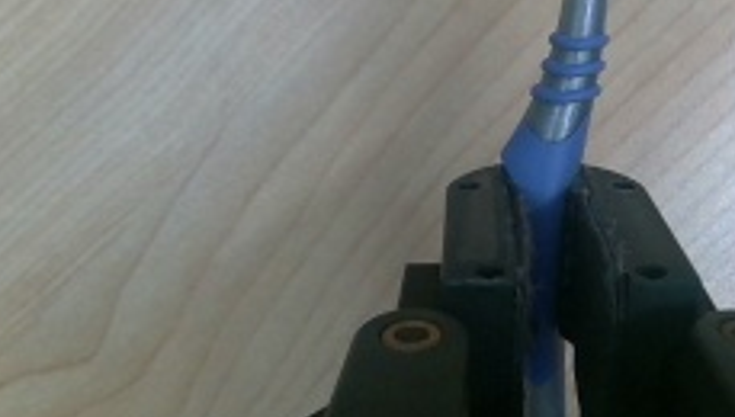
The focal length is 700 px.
Looking at this photo, what's the depth of the wooden table at (113,62)? A rough figure will do.
6 inches.
When you look at this photo, can you tell me which of the two, the utensil at (563,110) or point (685,399), is positioned farther away from the camera that took it?
The utensil at (563,110).
Would you say point (685,11) is behind point (582,174), depth-wise, from the camera's view?
Yes.
Let me know the depth of point (184,155). A rough figure will do.
6 inches.
What is the distance between the camera and point (447,293)? A rough figure will do.
3 inches.
How far from the camera would you say point (682,49) is? A rough figure will do.
5 inches.
How far are the wooden table at (113,62) and the utensil at (563,110) from each other? A rough figure will do.
4 inches.
